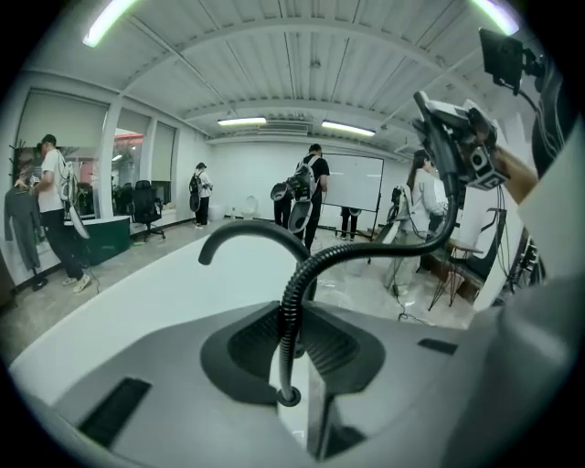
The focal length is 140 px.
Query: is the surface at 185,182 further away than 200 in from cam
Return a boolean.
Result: false
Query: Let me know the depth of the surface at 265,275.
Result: Depth: 988 mm.
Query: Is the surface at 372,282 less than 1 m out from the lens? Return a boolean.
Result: false
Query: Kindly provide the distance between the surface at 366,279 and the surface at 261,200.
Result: They're about 3427 mm apart.
